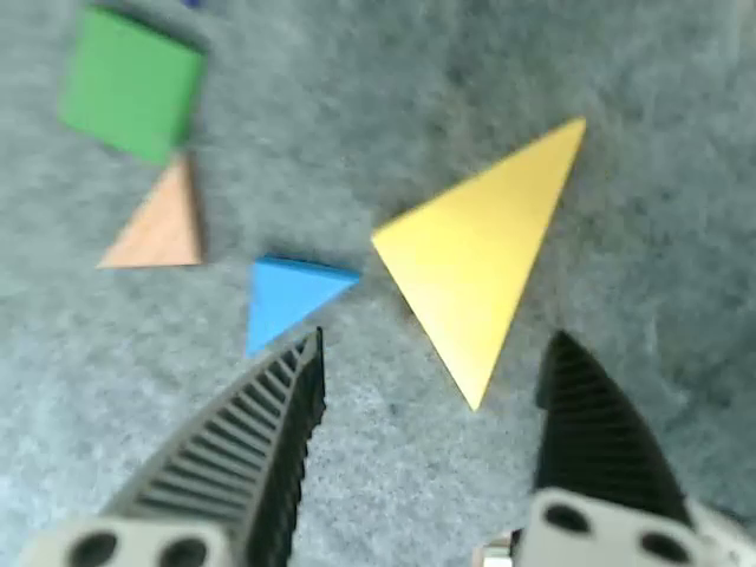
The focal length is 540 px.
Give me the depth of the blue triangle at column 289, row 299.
That's 16.4 cm.
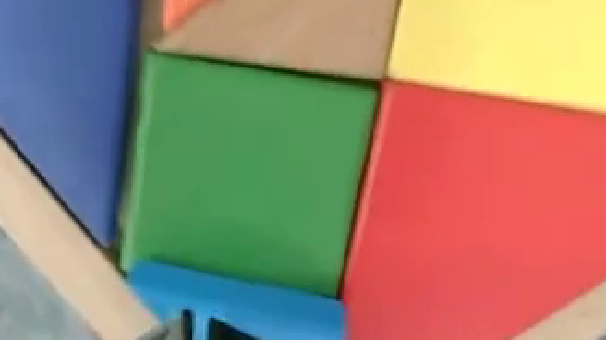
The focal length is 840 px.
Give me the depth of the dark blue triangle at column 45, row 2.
That's 12.3 cm.
